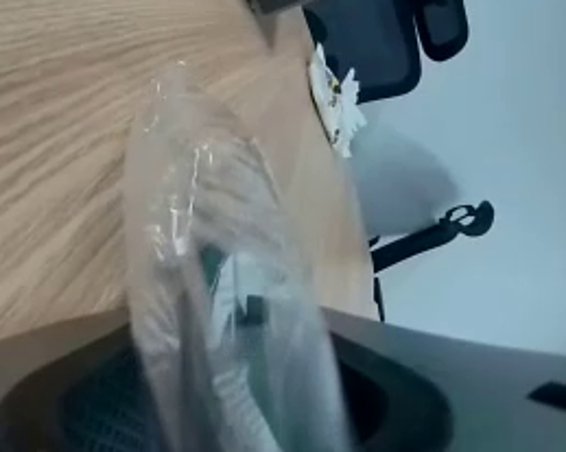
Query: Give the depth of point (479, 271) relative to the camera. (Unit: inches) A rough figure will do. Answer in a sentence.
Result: Point (479, 271) is at a depth of 73 inches.
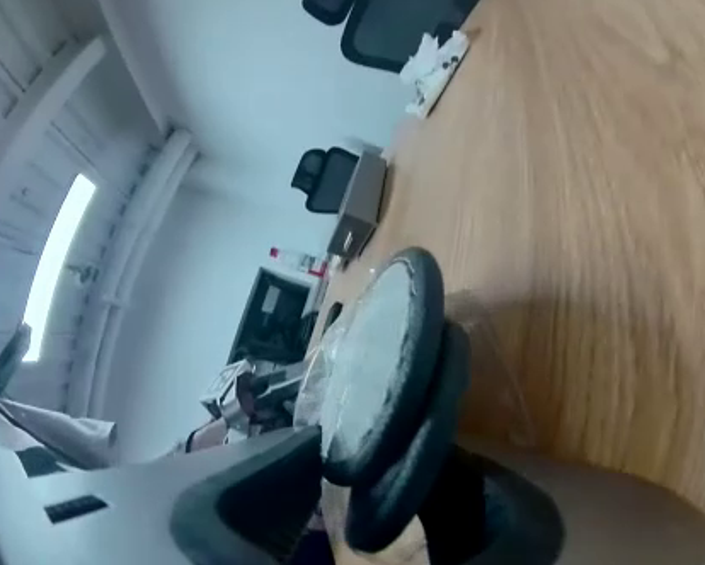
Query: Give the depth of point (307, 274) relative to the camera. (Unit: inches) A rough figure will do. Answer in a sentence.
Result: Point (307, 274) is at a depth of 119 inches.
